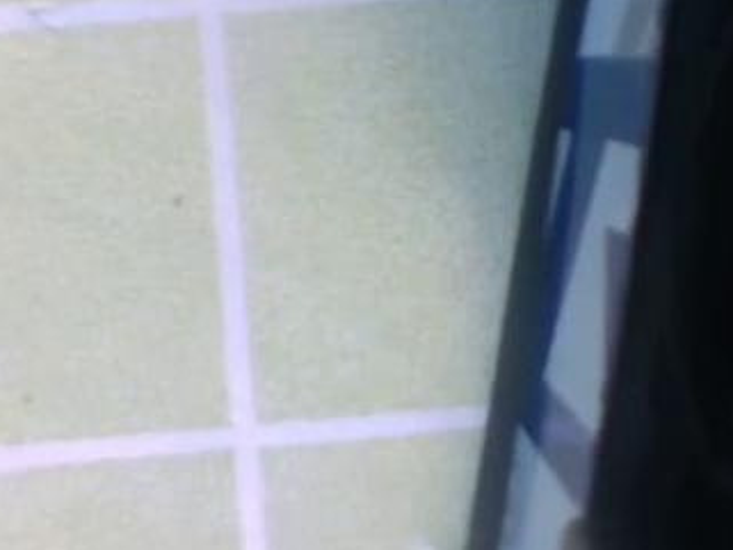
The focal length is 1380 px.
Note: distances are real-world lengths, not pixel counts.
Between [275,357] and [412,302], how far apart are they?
17 mm

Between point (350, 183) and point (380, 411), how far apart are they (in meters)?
0.026

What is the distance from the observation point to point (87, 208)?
5.96 inches

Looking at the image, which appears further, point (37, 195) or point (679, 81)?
point (37, 195)

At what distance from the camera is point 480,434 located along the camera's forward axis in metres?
0.158

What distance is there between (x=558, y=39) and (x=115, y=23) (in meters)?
0.047

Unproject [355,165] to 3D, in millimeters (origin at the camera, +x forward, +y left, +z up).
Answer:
(153, 1, 12)

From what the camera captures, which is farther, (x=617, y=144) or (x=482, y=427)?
(x=482, y=427)

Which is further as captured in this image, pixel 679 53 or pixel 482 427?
pixel 482 427

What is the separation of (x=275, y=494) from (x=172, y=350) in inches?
0.81

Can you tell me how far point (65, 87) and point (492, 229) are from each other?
0.160ft

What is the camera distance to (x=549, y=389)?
0.146 m

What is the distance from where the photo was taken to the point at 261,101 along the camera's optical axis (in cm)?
15.1

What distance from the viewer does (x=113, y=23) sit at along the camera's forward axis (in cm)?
14.9

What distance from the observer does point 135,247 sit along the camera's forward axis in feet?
0.500

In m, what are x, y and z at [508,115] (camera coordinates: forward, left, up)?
(0.153, -0.015, 0.017)

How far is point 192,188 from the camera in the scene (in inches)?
5.98

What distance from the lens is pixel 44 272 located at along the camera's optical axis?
15.2 centimetres

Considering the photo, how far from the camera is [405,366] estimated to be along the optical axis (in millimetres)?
156

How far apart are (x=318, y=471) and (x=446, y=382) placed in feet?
0.059

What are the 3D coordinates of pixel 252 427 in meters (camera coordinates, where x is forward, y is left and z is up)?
(0.156, 0.013, -0.017)
